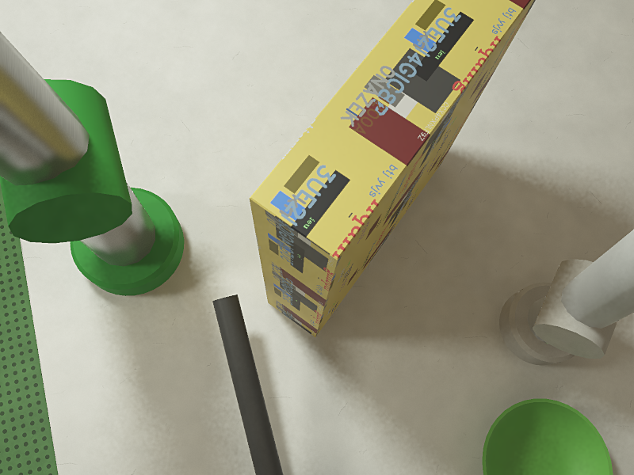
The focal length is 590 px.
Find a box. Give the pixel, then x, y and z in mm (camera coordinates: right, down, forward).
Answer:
(374, 151), at (31, -47, 319)

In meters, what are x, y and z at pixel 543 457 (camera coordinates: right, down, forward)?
(0.205, 0.200, 0.536)

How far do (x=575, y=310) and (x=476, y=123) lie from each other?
0.265 metres

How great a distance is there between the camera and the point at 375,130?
0.323 meters

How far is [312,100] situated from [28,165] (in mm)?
363

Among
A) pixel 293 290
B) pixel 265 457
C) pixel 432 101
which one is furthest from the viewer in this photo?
pixel 265 457

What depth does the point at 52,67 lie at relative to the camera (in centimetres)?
64.0

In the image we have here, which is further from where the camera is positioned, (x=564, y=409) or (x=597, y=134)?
(x=597, y=134)

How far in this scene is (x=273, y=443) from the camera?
1.604 feet

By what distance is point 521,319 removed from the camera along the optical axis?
1.779 feet

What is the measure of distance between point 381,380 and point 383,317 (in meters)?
0.059

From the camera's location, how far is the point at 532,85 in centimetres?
66.0

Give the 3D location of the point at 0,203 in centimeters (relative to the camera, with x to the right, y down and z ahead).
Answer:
(-73.1, -8.0, 136.3)

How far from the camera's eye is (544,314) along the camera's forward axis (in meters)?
0.477

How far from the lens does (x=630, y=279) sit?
36.5 centimetres

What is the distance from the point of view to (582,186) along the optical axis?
62.5 cm

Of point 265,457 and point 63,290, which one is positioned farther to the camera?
point 63,290

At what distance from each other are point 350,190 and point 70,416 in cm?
37.6
